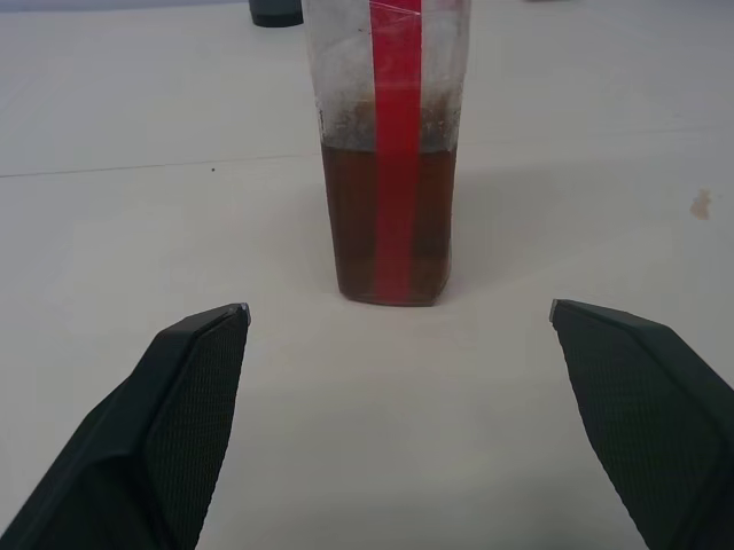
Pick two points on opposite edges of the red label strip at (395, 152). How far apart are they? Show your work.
True size: about 1.4 cm
Opposite edges: (376, 152), (419, 152)
Apparent size = 419 - 376 = 43 px
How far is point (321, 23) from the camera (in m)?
0.129
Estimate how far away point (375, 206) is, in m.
0.159
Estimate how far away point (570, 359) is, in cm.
9.4
